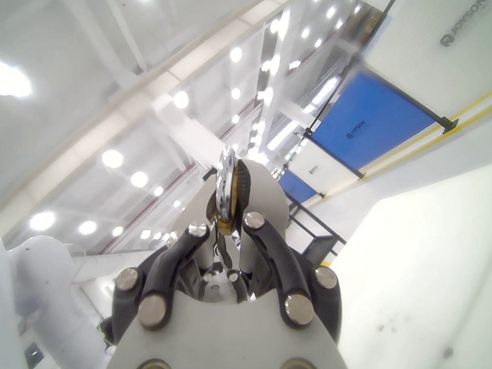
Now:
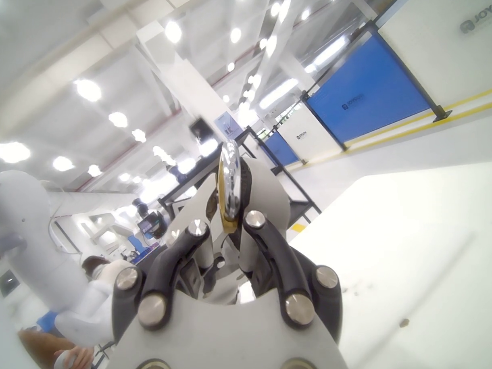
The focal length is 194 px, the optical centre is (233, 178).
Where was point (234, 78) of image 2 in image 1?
[239, 128]
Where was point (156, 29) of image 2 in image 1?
[166, 99]
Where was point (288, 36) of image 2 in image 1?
[283, 85]
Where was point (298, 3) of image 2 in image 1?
[286, 56]
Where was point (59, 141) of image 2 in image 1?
[85, 206]
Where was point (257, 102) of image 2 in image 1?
[265, 145]
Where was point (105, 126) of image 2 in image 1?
[126, 188]
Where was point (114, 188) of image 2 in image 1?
[136, 246]
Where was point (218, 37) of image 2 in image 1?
[220, 97]
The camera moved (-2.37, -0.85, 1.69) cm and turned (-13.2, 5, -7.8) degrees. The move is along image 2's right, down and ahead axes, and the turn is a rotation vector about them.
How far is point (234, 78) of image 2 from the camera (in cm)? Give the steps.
Match in image 1: (239, 128)
Lens distortion: small
Corrected for the turn = (239, 128) rotated by (13.2, -5, 7.8) degrees = (232, 77)
Shift in x = 232 − 234 = -2 px, too small to triangulate
Depth by eye ≈ 500.5 cm
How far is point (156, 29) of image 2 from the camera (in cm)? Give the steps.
Match in image 1: (166, 99)
Lens distortion: too large to triangulate
Depth by eye ≈ 217.4 cm
